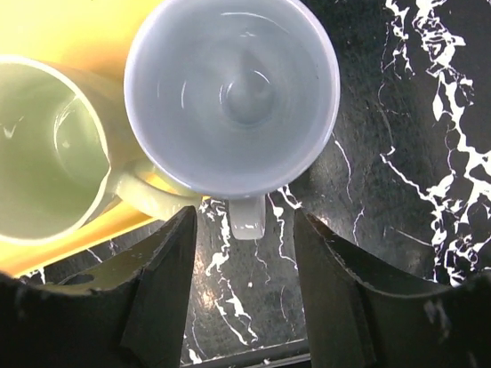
[request] Were the yellow tray at pixel (59, 8) exchanged with an item placed at the very middle of the picture, in which direction, left or right, would the yellow tray at pixel (59, 8) be carried?
A. left
B. right
[reply] B
[request] Which side of the yellow tray at pixel (59, 8) do I nudge, right or left, so it ends up closer to the middle of the image?
A. left
B. right
[reply] A
